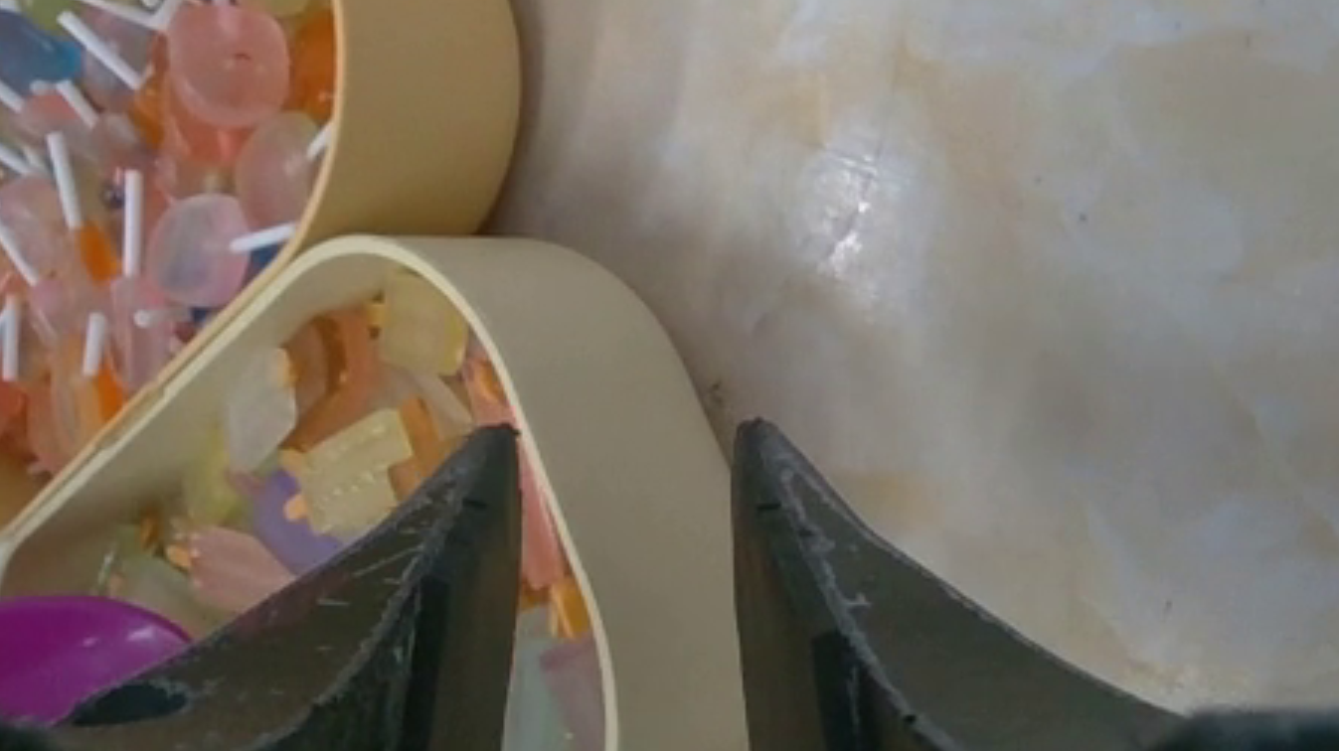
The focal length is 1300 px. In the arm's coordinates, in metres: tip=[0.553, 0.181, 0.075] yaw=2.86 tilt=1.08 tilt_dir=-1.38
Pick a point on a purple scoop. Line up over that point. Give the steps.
Purple scoop: at (31, 651)
Going straight down, the gripper lands at: (850, 423)
Error right in the picture ≈ -0.133 m
Error up in the picture ≈ -0.044 m
Picture right, in the arm's axes = (cos(yaw), sin(yaw)) = (cos(2.86), sin(2.86)) = (-0.961, 0.278)
Picture up, in the arm's axes = (-sin(yaw), cos(yaw)) = (-0.278, -0.961)
Move = error right × picture right + error up × picture up = -0.133 × (-0.961, 0.278) + (-0.044) × (-0.278, -0.961) = (0.140, 0.005) m
New position = tip + move = (0.553, 0.181) + (0.140, 0.005) = (0.693, 0.186) m
Distance to move = √(0.140² + 0.005²) = 0.140 m
Lined up before the move (within 0.02 m)? 0.140 ≥ 0.02, so no
